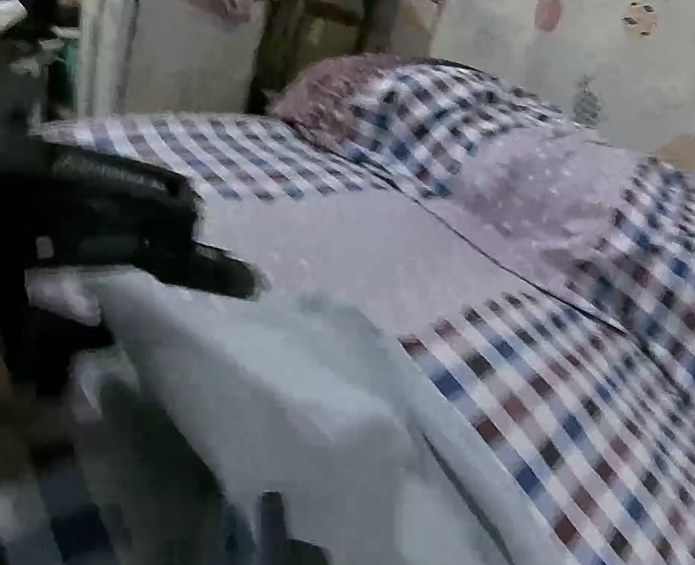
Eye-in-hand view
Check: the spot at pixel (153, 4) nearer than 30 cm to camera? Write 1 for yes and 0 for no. 0
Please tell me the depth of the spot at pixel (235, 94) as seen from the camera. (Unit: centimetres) 105.9 cm.
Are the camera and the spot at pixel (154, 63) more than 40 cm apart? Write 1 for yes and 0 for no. 1
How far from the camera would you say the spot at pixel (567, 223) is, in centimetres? 62.1 cm.
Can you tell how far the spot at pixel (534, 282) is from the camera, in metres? 0.640 m.
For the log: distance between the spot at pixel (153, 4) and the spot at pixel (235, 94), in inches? 12.7 in.
